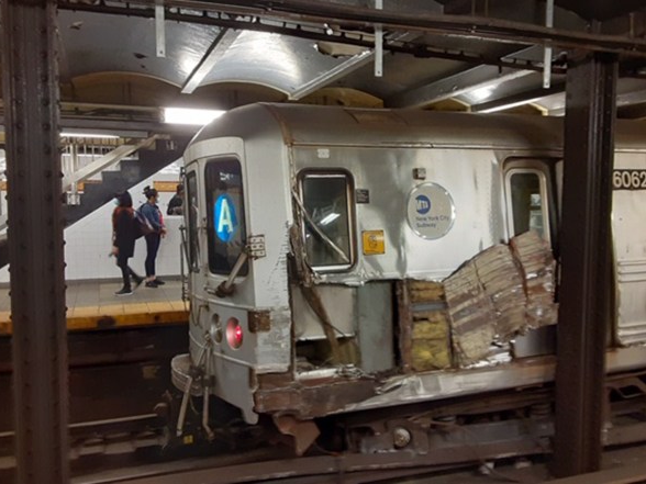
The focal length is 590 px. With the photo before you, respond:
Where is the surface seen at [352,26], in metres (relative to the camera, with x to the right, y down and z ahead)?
(0.18, -1.32, 3.63)

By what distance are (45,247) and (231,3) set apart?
156 centimetres

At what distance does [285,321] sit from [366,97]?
4.78 m

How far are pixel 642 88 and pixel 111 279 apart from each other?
956cm

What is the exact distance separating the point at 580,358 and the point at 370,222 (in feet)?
6.03

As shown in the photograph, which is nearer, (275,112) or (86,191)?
(275,112)

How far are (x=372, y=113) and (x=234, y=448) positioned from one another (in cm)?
322

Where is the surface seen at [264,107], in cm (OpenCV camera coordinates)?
(-45, -103, 451)

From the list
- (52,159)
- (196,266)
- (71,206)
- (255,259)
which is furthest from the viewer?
(71,206)

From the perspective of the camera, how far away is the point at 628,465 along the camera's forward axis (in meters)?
4.67

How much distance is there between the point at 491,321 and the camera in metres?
4.79

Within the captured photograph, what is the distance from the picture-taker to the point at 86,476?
481cm

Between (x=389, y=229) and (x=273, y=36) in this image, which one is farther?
(x=273, y=36)

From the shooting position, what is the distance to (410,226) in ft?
15.2

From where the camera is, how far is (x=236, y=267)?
170 inches

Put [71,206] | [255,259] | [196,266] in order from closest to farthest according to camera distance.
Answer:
[255,259] → [196,266] → [71,206]

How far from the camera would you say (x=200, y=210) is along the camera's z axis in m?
4.99

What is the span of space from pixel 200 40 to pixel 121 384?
13.6 feet

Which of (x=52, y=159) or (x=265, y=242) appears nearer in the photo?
(x=52, y=159)

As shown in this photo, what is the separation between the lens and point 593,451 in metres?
4.45

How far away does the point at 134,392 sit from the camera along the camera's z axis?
7087 millimetres

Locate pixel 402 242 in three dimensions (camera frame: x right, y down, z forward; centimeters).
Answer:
(62, 0, 461)

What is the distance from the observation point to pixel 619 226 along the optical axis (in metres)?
5.34
